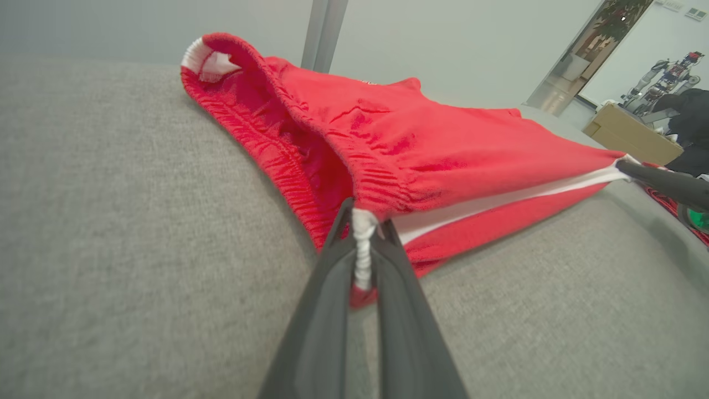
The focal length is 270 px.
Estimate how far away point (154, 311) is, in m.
0.083
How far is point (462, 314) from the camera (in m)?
0.118
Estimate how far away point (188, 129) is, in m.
0.148
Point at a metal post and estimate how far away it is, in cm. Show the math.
Position in the image: (324, 28)
Endpoints: (307, 30), (338, 37)
Apparent size = sqrt((338 - 307)^2 + (37 - 30)^2) = 32 px
True size: about 6.5 cm
Distance from the camera = focal length * true size / apparent size = 270 * 6.5 / 32 = 54.8 cm
